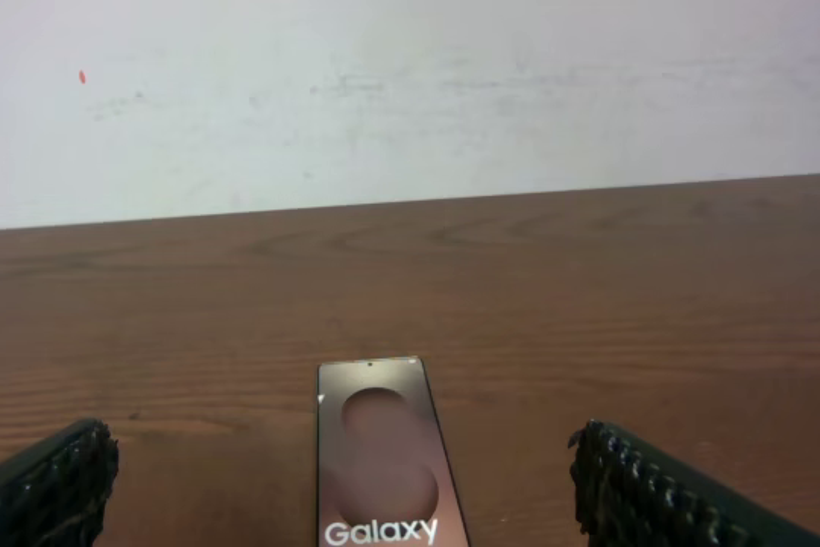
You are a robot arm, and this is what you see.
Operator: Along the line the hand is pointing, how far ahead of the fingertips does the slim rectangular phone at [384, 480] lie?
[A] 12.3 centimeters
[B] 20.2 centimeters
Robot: A
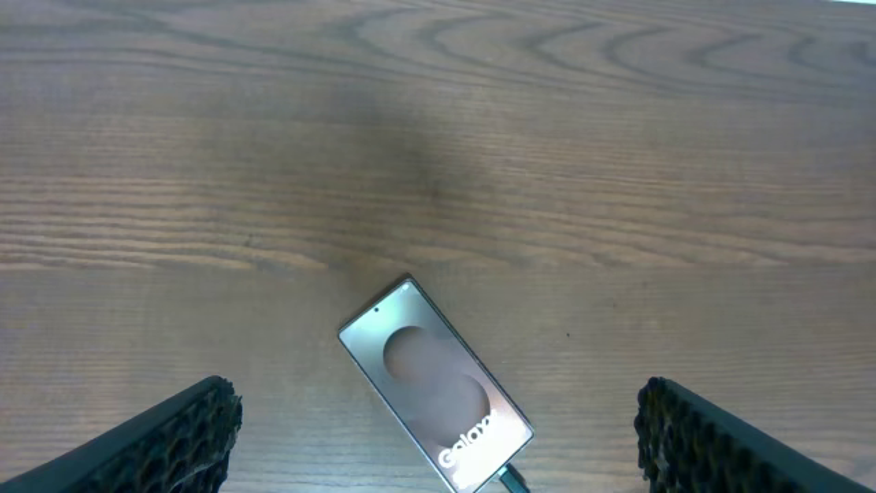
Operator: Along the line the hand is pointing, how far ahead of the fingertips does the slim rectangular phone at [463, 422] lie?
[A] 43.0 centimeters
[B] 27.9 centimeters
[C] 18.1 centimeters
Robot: C
